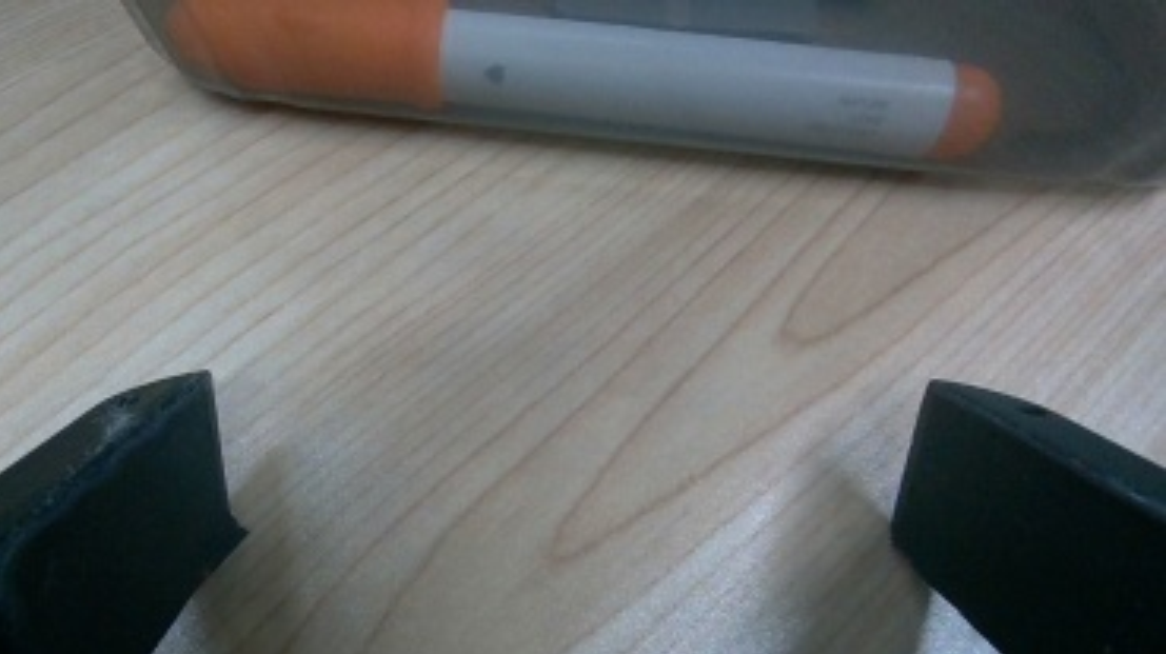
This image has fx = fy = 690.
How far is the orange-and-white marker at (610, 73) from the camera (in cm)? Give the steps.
Physical size ≈ 13.7 cm
Edges: (169, 29), (999, 112)
Size in pixels = sqrt((999 - 169)^2 + (112 - 29)^2) = 834 px
Distance = focal length * physical size / size in pixels = 690 * 13.7 / 834 = 11.3 cm
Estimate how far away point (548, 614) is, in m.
0.093
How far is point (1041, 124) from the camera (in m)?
0.110
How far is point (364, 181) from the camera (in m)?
0.123
